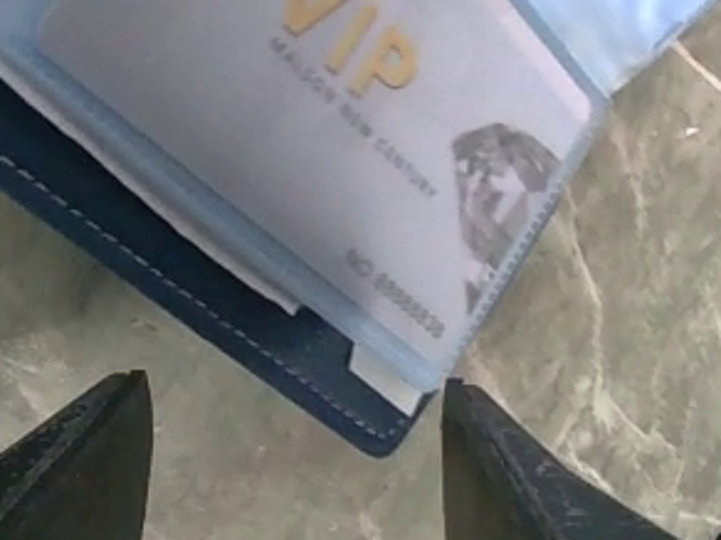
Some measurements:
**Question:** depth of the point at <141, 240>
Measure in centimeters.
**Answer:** 14.6 centimeters

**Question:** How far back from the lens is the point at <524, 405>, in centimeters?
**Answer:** 22.1 centimeters

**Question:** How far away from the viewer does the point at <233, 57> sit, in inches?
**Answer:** 5.7 inches

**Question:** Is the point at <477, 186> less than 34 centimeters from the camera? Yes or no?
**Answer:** yes

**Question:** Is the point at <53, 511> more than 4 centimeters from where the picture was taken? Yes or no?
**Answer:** yes

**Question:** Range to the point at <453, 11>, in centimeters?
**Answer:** 16.5 centimeters

